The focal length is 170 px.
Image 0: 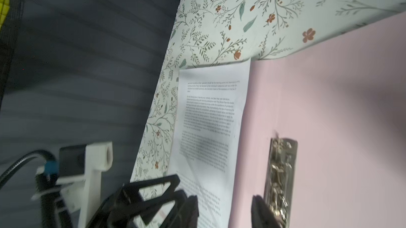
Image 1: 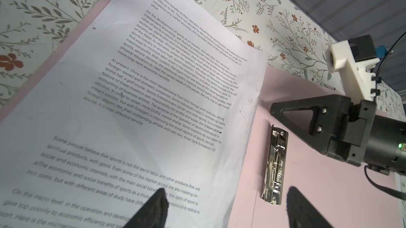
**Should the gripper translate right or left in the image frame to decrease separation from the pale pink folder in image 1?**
right

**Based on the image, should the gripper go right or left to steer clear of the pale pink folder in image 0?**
left

